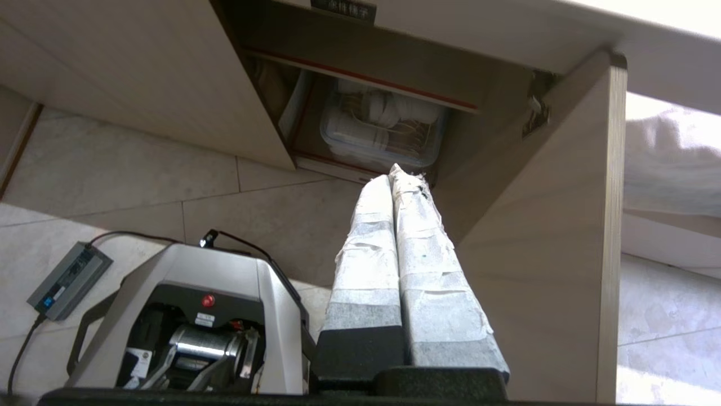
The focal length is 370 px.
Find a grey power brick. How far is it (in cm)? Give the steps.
Pixel: (68, 279)
Endpoints: (54, 268), (85, 295)
Apparent size = sqrt((85 - 54)^2 + (295 - 268)^2) = 41 px
Real size: about 11.3 cm
Distance = focal length * real size / apparent size = 370 * 11.3 / 41 = 102.0 cm
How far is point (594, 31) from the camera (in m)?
0.313
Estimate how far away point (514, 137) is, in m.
0.513
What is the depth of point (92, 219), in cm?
112.7
